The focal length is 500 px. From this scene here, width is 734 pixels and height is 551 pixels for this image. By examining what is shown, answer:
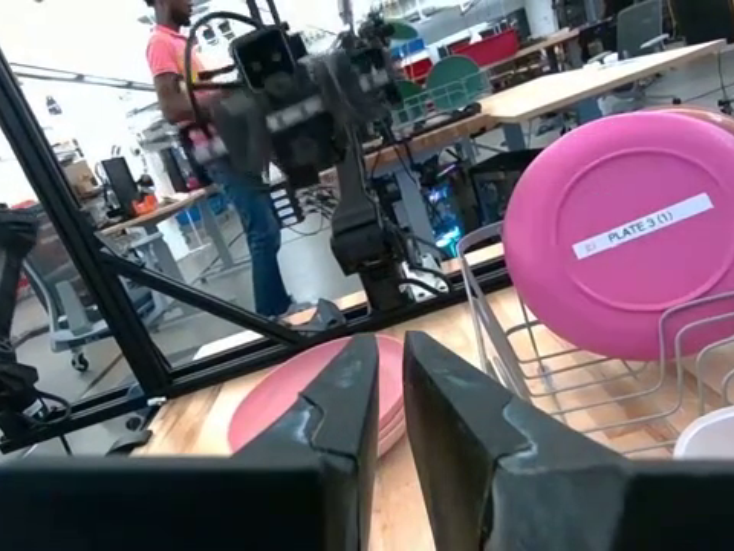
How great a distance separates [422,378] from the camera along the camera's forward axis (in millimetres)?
87

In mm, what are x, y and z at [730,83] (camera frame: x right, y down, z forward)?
(2627, -1392, 3693)

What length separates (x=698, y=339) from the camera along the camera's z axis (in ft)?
1.16

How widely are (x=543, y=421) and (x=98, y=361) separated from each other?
3730 mm

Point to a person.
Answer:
(182, 69)

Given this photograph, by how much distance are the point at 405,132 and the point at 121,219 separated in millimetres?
2234

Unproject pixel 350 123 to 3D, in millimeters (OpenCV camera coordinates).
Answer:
(-14, -128, 416)

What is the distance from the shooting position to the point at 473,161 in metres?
2.87

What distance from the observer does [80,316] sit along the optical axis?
7.594 feet

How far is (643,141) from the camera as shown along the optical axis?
1.210ft

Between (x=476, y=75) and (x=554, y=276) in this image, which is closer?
(x=554, y=276)

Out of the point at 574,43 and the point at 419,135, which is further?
the point at 574,43

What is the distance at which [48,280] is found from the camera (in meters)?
2.35

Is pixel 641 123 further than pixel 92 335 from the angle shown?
No

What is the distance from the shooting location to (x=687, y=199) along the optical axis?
0.36m

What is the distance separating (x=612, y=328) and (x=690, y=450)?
9.20 inches

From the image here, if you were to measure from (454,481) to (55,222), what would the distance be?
698 millimetres

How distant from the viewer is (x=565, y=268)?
386 mm
